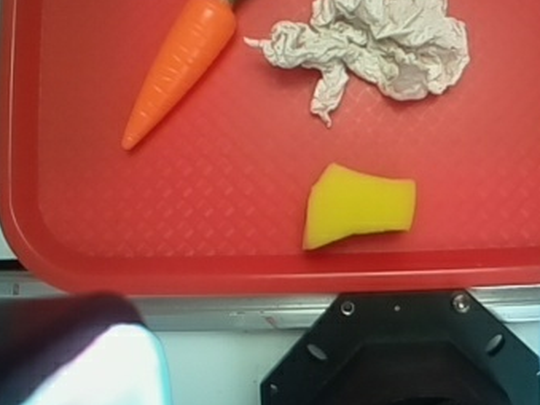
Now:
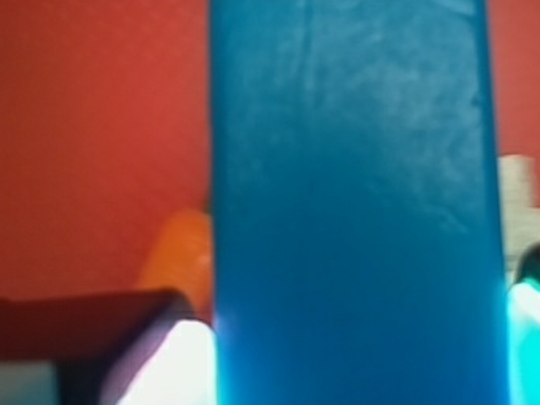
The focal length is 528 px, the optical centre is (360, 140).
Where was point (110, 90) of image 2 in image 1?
out of view
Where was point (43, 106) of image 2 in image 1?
out of view
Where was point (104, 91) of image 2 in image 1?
out of view
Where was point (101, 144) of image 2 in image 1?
out of view
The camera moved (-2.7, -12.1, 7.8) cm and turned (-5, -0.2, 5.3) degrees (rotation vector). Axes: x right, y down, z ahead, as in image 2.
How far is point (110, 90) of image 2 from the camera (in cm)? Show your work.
In image 1: out of view, so can't triangulate
Depth by eye ≈ 22.3 cm
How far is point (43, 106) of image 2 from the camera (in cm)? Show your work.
In image 1: out of view, so can't triangulate
Depth by eye ≈ 22.3 cm
